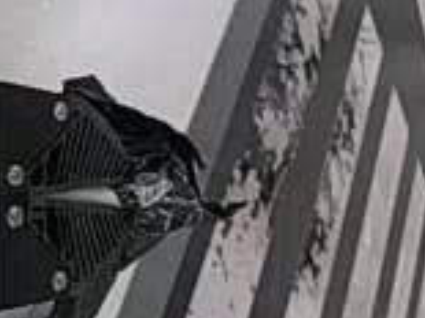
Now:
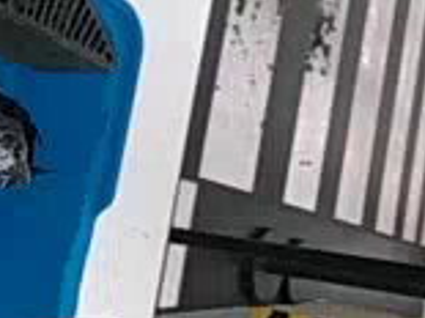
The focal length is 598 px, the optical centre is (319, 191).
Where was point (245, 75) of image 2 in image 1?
[223, 298]
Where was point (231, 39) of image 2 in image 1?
[213, 261]
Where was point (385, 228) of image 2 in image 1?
out of view
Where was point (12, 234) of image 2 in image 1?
out of view
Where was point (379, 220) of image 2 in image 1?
out of view
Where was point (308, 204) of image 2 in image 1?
out of view
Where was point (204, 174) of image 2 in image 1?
out of view
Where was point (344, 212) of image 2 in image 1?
out of view
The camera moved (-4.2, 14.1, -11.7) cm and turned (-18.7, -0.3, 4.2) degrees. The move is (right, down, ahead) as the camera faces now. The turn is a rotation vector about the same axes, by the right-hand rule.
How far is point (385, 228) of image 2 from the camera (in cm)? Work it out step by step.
Match in image 1: out of view, so can't triangulate
Depth ≈ 447.0 cm
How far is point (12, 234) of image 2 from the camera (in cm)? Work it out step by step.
Match in image 1: out of view, so can't triangulate
Depth ≈ 35.2 cm
